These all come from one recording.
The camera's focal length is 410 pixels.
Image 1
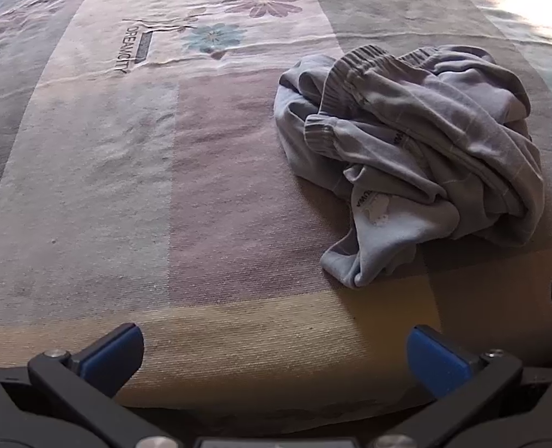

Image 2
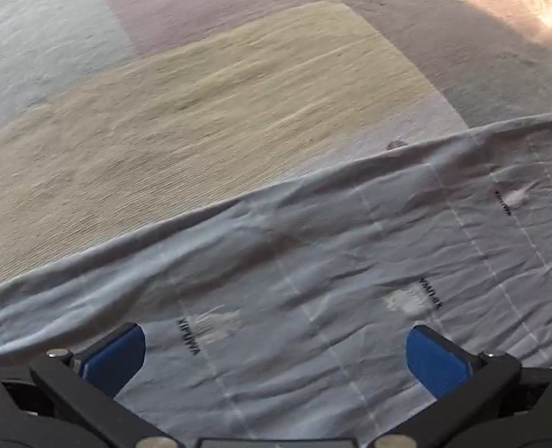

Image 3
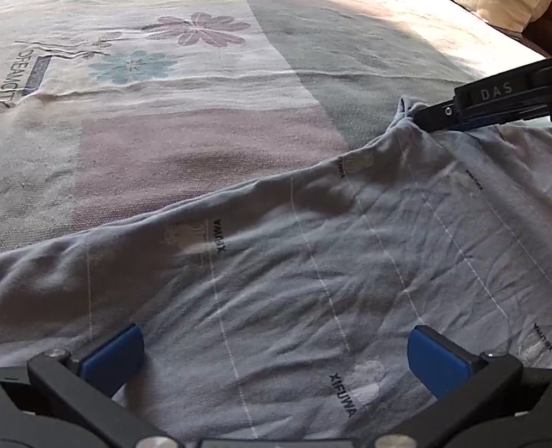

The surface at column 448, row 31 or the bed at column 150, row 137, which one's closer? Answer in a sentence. The bed at column 150, row 137 is closest.
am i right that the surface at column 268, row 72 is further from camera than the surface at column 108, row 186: Yes
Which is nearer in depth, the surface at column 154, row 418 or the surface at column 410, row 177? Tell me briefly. The surface at column 154, row 418, it seems.
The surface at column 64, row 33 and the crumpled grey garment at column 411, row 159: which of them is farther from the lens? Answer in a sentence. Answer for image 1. The surface at column 64, row 33 is the farther one.
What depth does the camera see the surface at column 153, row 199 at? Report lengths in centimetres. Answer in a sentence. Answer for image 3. The surface at column 153, row 199 sits about 20 cm away.
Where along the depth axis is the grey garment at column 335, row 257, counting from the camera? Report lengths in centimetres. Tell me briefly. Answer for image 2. Looks like 20 cm.
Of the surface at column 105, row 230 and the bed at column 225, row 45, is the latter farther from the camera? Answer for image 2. Yes
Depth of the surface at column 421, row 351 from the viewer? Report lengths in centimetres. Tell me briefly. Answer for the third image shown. 13 cm from the camera.
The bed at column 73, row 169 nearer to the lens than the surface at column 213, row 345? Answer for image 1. No
